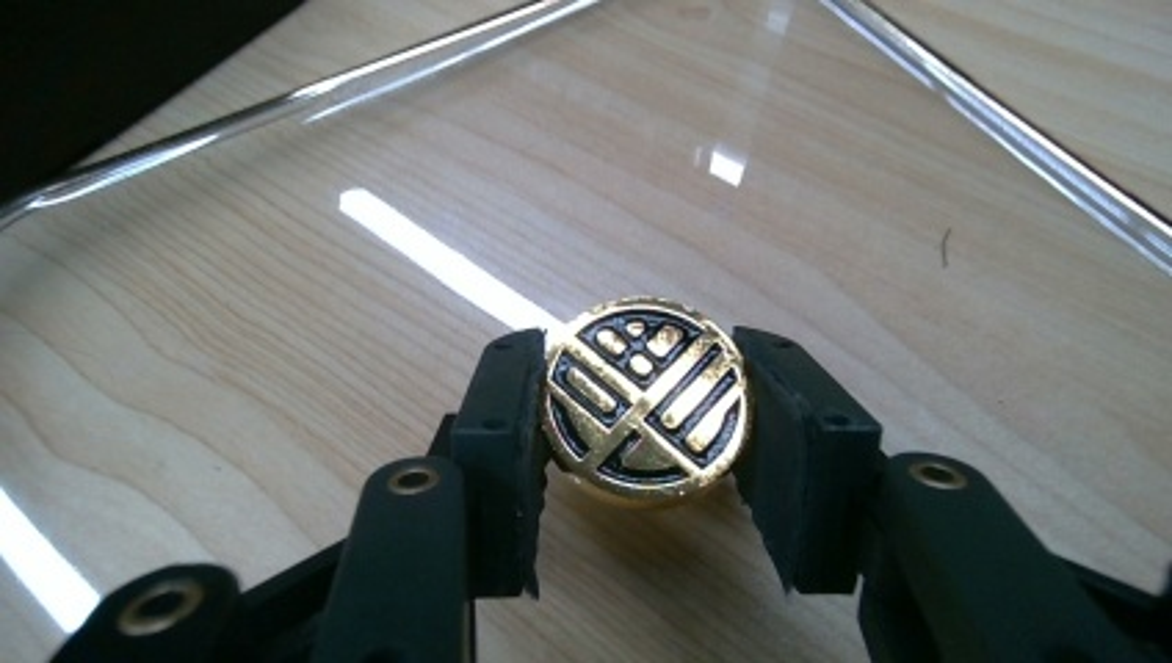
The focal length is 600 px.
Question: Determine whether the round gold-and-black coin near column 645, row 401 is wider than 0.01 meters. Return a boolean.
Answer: True

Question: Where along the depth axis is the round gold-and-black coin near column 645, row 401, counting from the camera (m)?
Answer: In camera coordinates, the round gold-and-black coin near column 645, row 401 has a depth of 0.08 meters.

